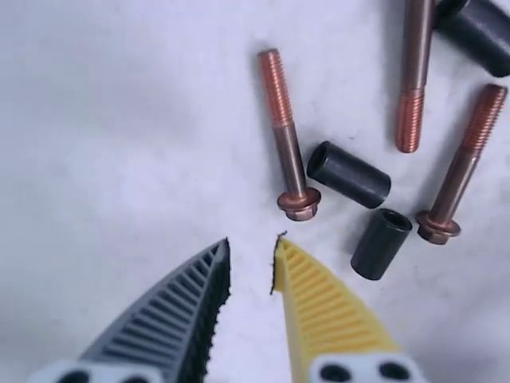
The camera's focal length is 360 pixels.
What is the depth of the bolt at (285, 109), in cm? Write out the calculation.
True size ≈ 7.3 cm
Edge pixels: (277, 50), (301, 220)
Apparent size = sqrt((301 - 277)^2 + (220 - 50)^2) = 172 px
Depth = focal length * true size / apparent size = 360 * 7.3 / 172 = 15.3 cm
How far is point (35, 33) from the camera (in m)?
0.14
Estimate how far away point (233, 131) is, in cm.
16.0
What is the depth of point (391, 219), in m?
0.17
